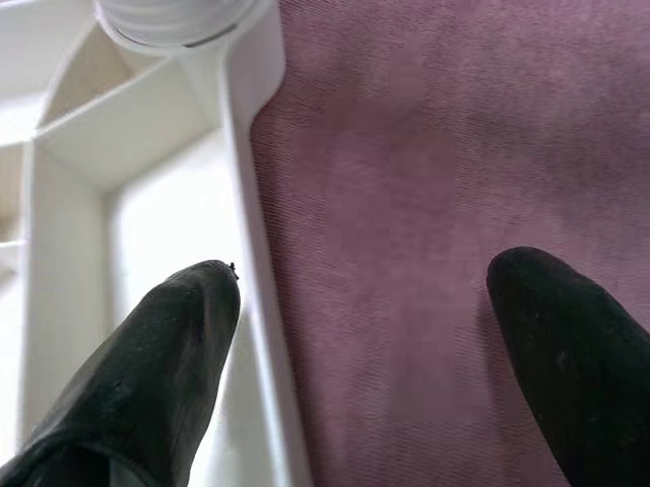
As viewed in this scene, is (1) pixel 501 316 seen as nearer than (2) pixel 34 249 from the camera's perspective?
Yes

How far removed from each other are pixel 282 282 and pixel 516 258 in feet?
0.245

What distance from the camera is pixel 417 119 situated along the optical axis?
15.8cm

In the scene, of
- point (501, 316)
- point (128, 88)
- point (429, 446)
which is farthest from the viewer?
point (128, 88)

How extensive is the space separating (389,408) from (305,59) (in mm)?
143

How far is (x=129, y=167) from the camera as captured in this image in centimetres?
15.7

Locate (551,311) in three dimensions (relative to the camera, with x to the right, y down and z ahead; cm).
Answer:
(4.1, 1.3, 7.4)

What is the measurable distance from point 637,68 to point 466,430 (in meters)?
0.157

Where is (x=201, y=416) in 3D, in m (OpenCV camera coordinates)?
(-0.022, 0.031, 0.071)

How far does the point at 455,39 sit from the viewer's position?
17.2 cm

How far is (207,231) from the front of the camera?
14.0cm

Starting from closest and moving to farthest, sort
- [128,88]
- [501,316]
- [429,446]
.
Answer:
[501,316]
[429,446]
[128,88]

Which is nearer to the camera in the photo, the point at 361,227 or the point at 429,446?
the point at 429,446

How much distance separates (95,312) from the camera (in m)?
0.133

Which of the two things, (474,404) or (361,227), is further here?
(361,227)

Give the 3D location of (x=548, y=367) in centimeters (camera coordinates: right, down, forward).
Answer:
(4.0, 2.3, 7.3)

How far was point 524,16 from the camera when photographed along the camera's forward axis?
0.571 feet

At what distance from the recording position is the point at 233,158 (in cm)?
12.1

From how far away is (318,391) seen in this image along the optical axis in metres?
0.123

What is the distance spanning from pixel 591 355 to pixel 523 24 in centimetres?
16.2

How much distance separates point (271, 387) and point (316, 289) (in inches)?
1.80

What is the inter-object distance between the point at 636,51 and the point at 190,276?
0.634ft

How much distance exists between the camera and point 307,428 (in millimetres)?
119
